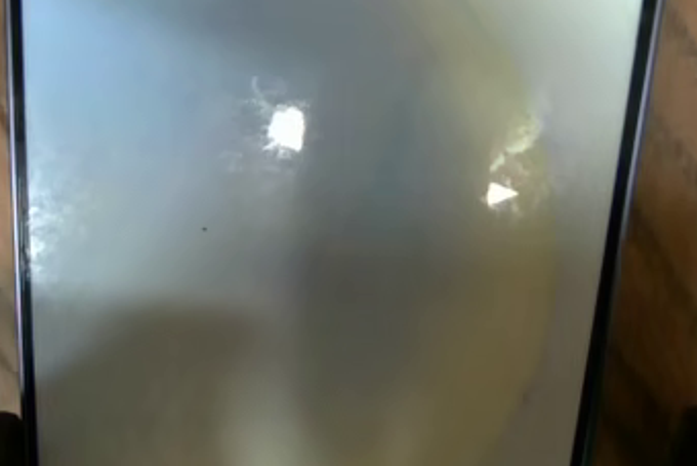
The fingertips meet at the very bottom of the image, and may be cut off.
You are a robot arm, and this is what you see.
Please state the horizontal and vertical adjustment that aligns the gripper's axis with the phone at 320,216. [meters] left 0.004 meters, up 0.034 meters
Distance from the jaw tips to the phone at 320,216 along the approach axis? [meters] roughly 0.007 meters
